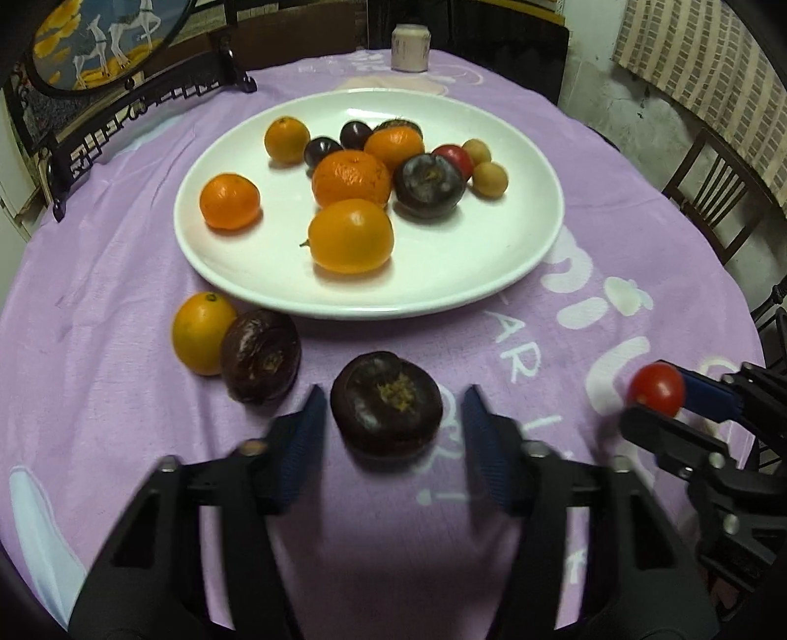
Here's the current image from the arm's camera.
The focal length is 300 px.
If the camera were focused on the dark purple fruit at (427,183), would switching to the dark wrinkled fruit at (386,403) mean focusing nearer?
Yes.

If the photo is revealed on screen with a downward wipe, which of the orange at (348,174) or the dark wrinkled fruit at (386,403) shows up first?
The orange.

